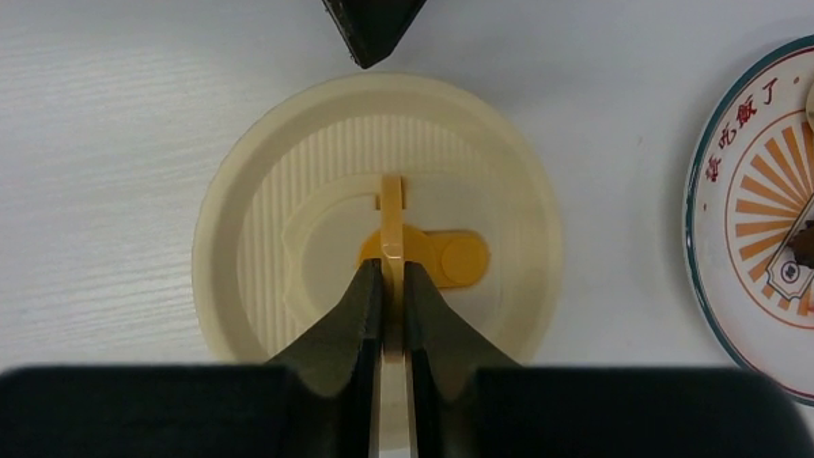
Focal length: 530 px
What lateral offset do the fingertips have to make up to be aligned with the plate @ [757, 181]? Answer in a sentence.
The left/right displacement of the plate @ [757, 181] relative to the tool tip is 198 mm right.
